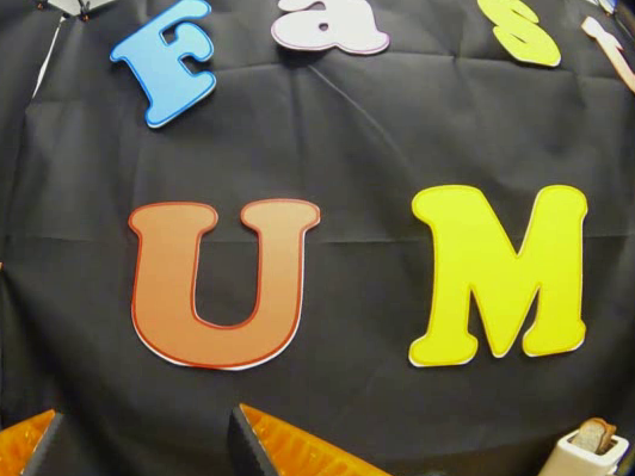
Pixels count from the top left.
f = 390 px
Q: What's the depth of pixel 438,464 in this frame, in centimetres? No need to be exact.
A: ~50 centimetres
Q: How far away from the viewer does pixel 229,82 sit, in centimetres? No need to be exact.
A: ~66 centimetres
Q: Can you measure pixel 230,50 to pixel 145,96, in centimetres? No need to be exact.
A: ~21 centimetres
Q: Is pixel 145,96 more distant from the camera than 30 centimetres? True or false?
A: true
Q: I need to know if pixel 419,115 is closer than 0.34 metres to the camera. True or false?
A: false
